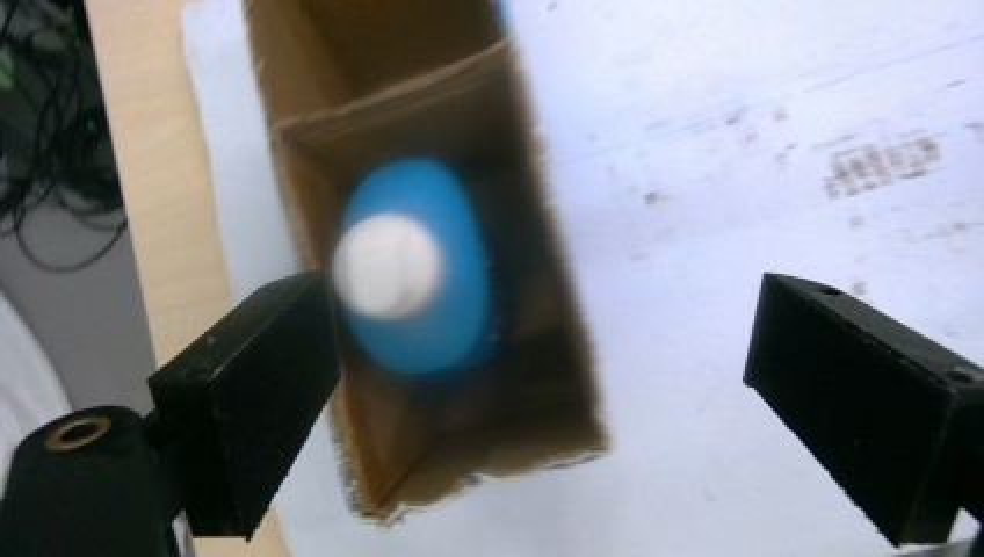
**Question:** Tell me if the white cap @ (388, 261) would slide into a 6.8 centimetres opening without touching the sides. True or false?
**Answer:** true

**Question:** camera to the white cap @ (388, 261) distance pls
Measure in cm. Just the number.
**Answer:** 15.1

